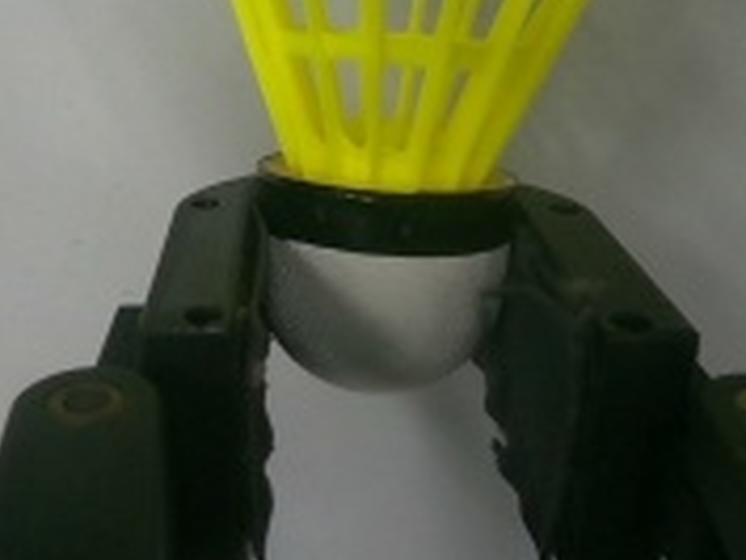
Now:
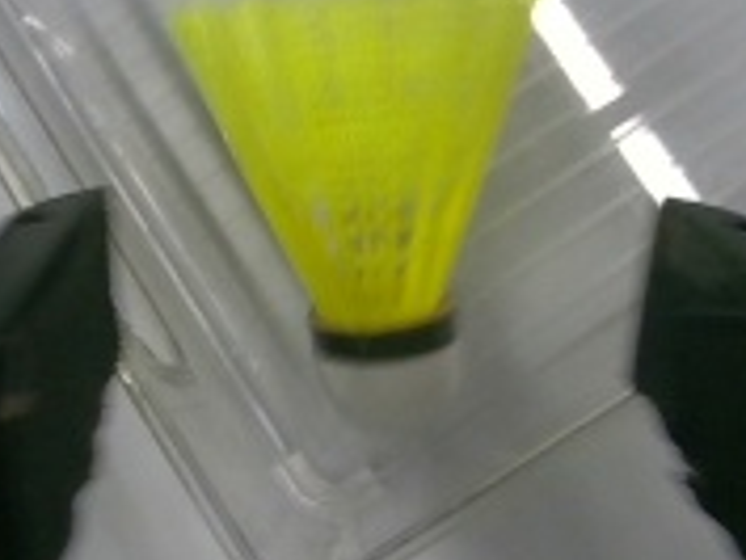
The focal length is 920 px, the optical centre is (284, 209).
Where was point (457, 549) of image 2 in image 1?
out of view
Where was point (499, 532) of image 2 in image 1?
out of view
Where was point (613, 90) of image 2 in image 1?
out of view
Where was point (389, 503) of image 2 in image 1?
out of view
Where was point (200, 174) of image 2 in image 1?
out of view
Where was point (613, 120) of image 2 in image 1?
out of view
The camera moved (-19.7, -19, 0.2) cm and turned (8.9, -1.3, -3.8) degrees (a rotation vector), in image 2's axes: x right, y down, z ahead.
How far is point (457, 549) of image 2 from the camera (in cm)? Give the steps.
In image 1: out of view, so can't triangulate
Estimated depth ≈ 18.3 cm
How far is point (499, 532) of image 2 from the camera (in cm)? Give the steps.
In image 1: out of view, so can't triangulate
Estimated depth ≈ 18.3 cm
